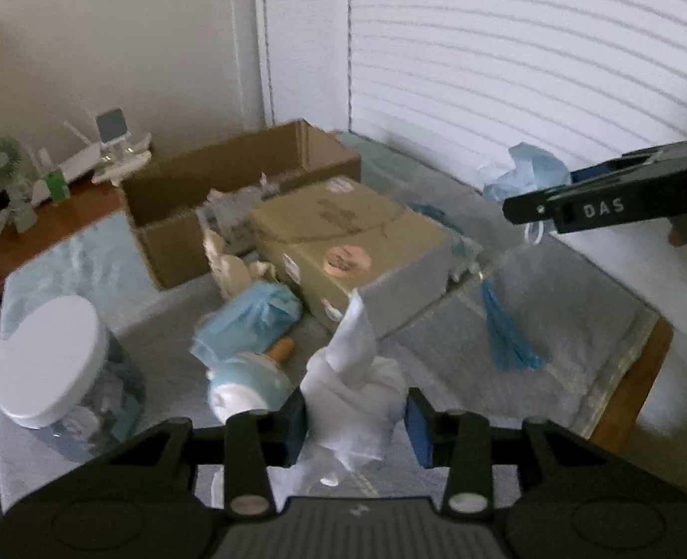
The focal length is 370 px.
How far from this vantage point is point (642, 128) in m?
0.228

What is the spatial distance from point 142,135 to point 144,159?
19.1 cm

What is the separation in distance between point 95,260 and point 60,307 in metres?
0.178

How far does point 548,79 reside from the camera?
29.0cm

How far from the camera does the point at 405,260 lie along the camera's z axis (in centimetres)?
23.5

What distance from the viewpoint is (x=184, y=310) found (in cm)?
29.2

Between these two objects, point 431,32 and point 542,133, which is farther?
point 431,32

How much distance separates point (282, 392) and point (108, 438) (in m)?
0.127

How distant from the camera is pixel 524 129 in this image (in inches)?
13.52

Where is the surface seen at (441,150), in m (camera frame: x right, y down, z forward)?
(0.129, -0.174, 0.463)

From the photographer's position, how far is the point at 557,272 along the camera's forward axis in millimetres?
308

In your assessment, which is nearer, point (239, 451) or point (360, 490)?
point (239, 451)

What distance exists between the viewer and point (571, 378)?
0.732ft

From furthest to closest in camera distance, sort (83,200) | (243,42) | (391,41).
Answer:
(243,42), (83,200), (391,41)

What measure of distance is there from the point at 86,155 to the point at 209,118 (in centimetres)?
36.1

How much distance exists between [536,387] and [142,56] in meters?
1.023

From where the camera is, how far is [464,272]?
0.310 meters

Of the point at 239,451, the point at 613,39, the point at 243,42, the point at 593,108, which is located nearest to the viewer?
the point at 239,451

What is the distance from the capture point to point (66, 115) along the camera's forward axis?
0.657 m

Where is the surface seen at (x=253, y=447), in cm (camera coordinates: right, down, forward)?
(-2.1, 3.9, 7.9)

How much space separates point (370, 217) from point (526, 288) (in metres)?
0.150

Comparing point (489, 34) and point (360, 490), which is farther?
point (489, 34)

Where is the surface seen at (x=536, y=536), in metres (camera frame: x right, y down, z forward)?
(0.031, 0.041, 0.043)
